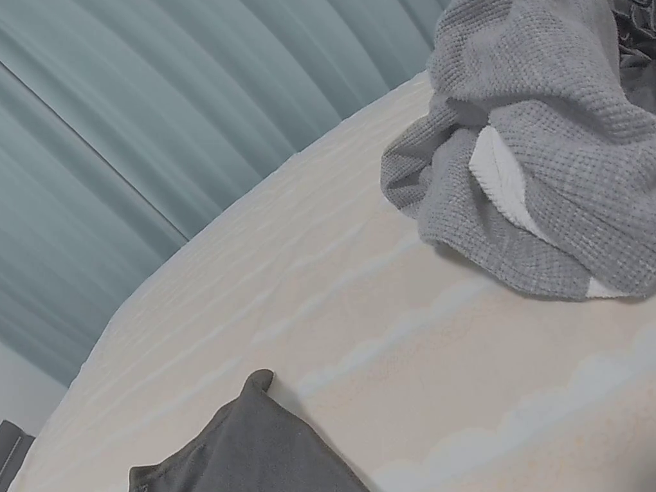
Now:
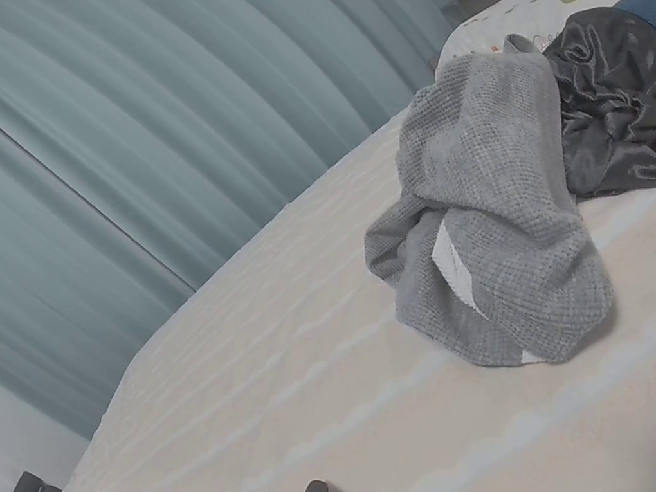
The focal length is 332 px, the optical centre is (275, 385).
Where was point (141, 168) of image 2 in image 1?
[145, 107]
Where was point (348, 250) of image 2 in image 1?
[359, 185]
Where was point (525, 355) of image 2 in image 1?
[593, 284]
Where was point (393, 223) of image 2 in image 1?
[419, 139]
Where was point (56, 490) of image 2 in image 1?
[31, 439]
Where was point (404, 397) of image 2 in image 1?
[424, 332]
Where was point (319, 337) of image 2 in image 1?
[318, 270]
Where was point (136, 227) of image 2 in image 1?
[134, 170]
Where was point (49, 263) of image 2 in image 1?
[40, 203]
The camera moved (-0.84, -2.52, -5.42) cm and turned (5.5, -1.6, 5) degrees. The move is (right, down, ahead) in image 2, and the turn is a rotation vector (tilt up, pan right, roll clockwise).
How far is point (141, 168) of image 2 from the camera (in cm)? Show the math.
In image 1: (145, 107)
Lens distortion: too large to triangulate
Depth by eye ~ 112.0 cm
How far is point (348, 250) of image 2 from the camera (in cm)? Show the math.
In image 1: (359, 185)
Lens distortion: too large to triangulate
Depth by eye ~ 40.3 cm
